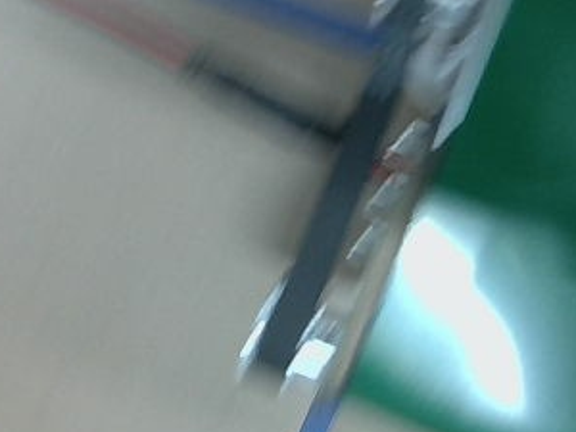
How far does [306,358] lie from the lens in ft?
0.77

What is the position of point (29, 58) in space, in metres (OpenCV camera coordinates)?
(-0.087, -0.053, 0.301)

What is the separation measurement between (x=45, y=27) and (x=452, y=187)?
0.517ft

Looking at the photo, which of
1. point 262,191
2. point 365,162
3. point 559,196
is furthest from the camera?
point 262,191

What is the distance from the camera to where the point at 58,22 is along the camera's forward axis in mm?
297

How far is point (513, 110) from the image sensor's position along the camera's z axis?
8.23 inches

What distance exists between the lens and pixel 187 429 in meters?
0.32

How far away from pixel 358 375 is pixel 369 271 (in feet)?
0.09

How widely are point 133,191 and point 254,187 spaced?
4.2 cm

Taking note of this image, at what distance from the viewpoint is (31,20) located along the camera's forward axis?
0.30 m

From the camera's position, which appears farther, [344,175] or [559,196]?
[344,175]

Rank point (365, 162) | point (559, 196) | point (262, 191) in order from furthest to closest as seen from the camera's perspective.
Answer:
point (262, 191) > point (365, 162) > point (559, 196)

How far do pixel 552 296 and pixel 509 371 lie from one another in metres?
0.02

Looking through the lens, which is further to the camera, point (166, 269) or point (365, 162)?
point (166, 269)

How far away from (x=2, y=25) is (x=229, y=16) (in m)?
0.08

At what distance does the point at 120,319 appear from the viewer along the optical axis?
0.31m

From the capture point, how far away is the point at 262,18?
0.938 feet

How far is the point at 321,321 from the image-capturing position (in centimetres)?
23.4

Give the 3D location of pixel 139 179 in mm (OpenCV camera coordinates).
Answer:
(-50, -12, 303)

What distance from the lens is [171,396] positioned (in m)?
0.32

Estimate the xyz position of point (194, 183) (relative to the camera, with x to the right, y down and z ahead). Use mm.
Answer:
(-31, -11, 300)

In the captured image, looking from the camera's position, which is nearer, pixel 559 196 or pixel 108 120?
pixel 559 196

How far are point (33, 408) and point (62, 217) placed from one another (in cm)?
7.0
